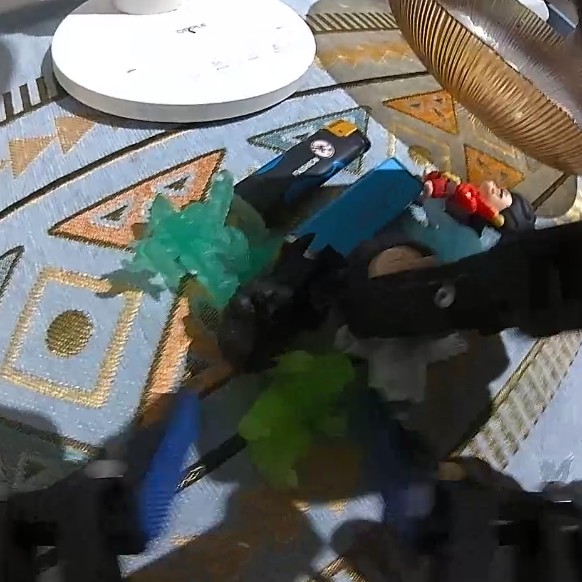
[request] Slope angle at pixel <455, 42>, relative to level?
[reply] about 66 deg
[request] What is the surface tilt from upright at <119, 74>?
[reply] about 89 deg
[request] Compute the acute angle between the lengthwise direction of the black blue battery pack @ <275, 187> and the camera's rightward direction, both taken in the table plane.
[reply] about 48 deg
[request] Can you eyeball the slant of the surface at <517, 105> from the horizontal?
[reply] about 63 deg
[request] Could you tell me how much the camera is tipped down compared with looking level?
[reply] about 63 deg
